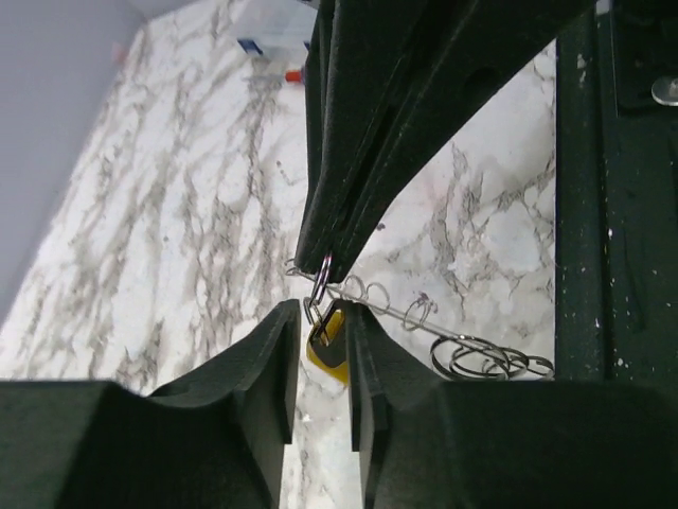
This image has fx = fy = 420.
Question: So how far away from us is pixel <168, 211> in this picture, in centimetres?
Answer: 51.2

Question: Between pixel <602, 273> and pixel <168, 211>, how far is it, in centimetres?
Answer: 46.0

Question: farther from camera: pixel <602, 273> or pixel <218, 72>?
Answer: pixel <218, 72>

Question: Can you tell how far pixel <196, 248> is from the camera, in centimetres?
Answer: 46.2

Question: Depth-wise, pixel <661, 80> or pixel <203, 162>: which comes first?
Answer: pixel <661, 80>

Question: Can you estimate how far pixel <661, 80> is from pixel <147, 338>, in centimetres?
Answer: 51.3

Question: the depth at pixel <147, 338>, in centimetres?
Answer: 44.2

